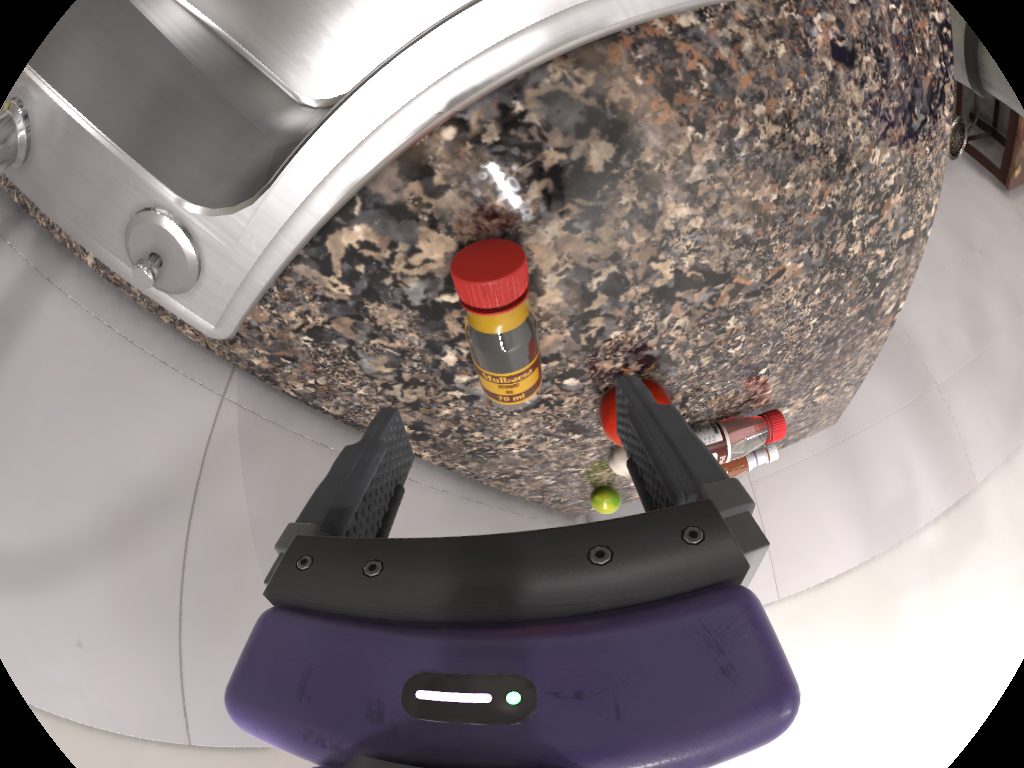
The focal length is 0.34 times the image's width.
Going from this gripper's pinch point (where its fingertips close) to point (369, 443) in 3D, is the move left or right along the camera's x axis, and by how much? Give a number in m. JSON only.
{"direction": "left", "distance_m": 0.052}

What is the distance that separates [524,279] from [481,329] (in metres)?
0.036

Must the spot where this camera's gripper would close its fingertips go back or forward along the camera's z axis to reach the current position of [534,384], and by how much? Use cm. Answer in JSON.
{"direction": "forward", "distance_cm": 7.2}

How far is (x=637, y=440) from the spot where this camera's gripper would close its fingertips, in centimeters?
5.8

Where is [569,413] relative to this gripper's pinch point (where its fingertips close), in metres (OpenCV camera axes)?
(0.057, 0.013, 0.183)

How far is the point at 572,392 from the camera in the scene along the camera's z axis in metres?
0.305

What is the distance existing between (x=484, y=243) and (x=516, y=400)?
0.103 meters

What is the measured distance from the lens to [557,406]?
32.3 cm

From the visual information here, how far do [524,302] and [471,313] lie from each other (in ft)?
0.092

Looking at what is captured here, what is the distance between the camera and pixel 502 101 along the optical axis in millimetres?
113

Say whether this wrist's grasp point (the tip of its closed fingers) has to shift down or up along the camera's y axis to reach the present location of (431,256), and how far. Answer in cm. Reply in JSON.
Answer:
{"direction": "up", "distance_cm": 8.5}

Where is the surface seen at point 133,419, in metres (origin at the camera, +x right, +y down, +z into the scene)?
(-0.261, 0.024, 0.138)

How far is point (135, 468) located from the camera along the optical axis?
0.428ft

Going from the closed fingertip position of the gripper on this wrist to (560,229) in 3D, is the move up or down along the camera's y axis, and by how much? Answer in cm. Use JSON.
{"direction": "up", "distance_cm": 9.7}

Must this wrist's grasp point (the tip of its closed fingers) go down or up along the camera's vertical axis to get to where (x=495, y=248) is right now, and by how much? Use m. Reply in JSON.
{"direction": "up", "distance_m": 0.083}

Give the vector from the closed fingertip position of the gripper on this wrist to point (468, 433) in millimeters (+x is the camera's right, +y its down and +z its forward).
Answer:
(-43, 35, 201)

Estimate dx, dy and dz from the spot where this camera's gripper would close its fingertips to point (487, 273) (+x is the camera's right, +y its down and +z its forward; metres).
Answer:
(-0.010, -0.066, 0.000)

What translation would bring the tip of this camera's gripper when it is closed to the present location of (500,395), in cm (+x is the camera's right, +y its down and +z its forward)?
(-0.6, -0.9, 7.0)

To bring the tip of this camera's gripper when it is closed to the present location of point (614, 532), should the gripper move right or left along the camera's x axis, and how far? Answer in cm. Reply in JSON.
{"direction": "right", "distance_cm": 2.1}

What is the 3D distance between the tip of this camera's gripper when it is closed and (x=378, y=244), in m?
0.115
